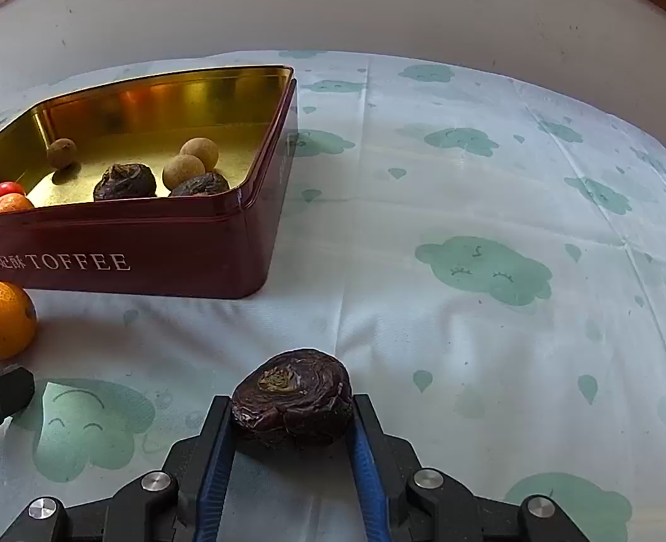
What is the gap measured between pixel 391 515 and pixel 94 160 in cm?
30.9

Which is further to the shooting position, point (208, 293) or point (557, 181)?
point (557, 181)

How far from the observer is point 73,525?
5.4 cm

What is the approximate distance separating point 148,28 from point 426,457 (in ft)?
2.452

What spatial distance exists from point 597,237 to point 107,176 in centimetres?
30.3

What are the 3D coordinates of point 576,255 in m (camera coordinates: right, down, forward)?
(0.143, -0.012, 0.195)

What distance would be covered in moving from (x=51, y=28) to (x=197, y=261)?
81.4 centimetres

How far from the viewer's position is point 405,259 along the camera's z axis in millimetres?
183

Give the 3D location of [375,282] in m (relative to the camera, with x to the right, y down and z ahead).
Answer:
(0.019, 0.005, 0.172)

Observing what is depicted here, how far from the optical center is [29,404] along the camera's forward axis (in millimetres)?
116

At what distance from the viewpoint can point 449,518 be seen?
6.2cm

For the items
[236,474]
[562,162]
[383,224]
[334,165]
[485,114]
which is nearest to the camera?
[236,474]

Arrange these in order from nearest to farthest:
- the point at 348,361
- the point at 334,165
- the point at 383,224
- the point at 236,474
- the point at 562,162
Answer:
the point at 236,474 → the point at 348,361 → the point at 383,224 → the point at 334,165 → the point at 562,162

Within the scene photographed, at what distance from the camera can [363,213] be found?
207 mm

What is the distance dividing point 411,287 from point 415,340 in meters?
0.028

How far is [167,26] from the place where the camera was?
1.765 feet

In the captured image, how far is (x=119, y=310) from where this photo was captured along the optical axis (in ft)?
0.505

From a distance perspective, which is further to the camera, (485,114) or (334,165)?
(485,114)

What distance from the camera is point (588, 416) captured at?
12.6cm

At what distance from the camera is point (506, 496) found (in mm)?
106

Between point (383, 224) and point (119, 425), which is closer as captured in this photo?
point (119, 425)

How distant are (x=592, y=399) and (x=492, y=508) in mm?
98

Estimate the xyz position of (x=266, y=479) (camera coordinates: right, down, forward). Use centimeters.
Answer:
(-2.0, 6.6, 10.9)
